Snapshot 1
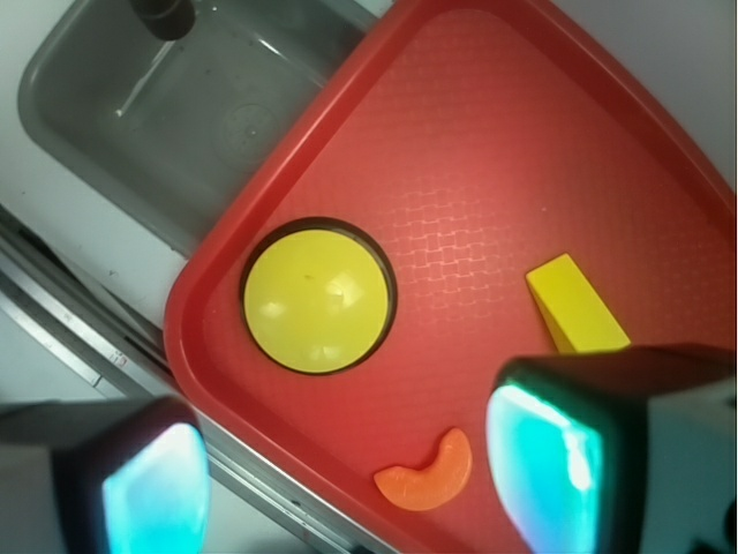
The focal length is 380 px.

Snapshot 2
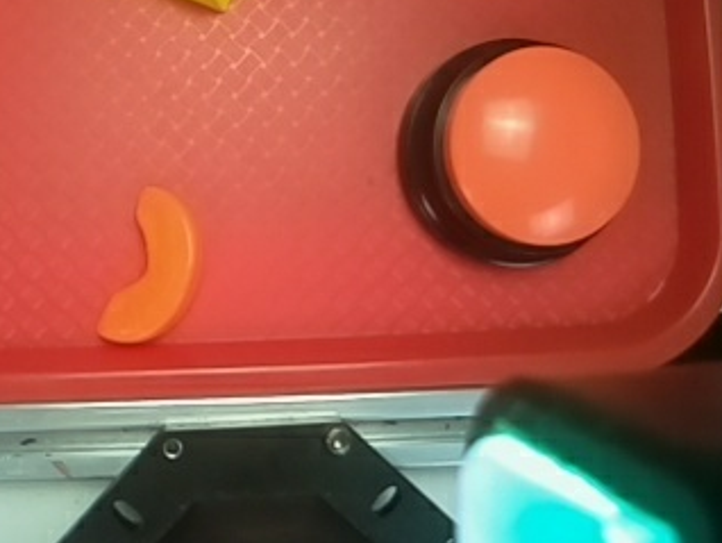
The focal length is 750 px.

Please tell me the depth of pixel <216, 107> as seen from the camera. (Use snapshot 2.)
around 283 mm
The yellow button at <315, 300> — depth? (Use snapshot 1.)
around 179 mm
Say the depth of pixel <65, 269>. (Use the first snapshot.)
around 214 mm
